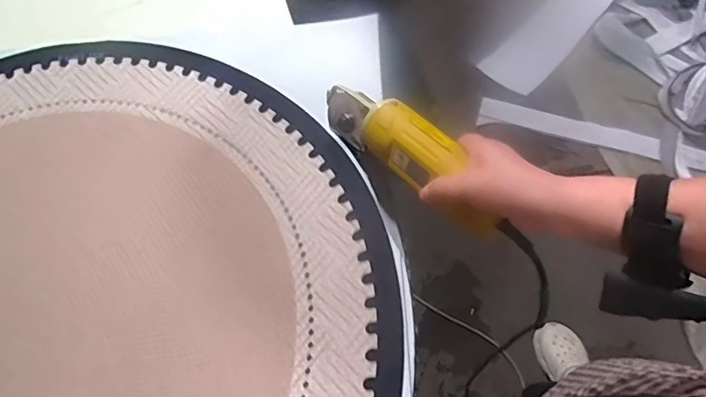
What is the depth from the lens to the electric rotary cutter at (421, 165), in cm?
52.6
